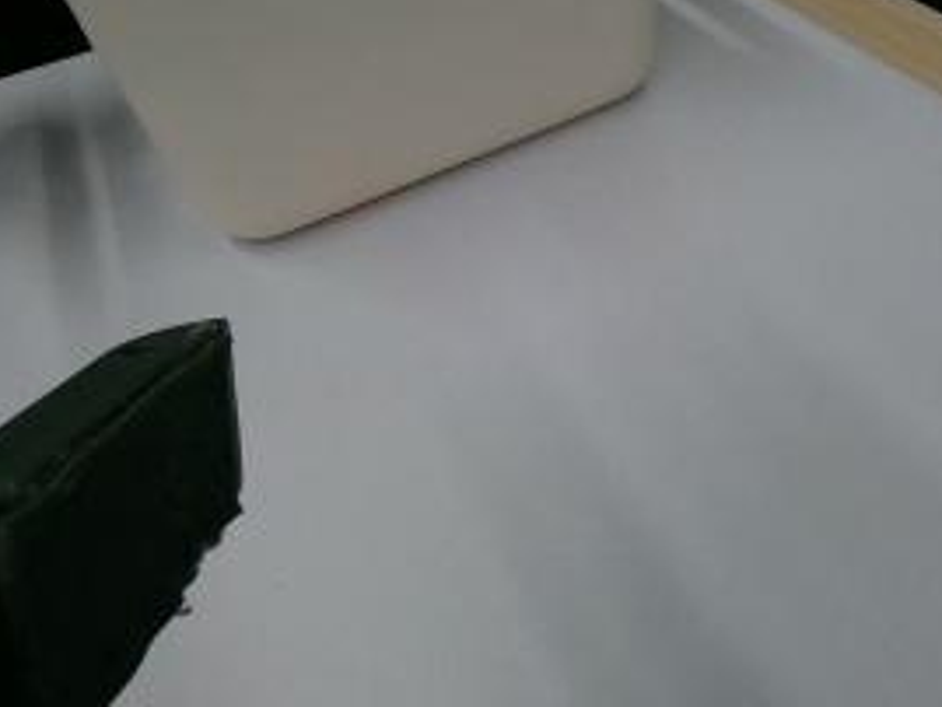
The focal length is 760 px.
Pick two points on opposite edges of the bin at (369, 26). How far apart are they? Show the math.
Physical size ≈ 24.5 cm
Edge pixels: (99, 52), (653, 52)
Size in the image = 653 - 99 = 554 px
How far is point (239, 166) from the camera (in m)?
0.317
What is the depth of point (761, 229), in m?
0.334
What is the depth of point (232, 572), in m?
0.251
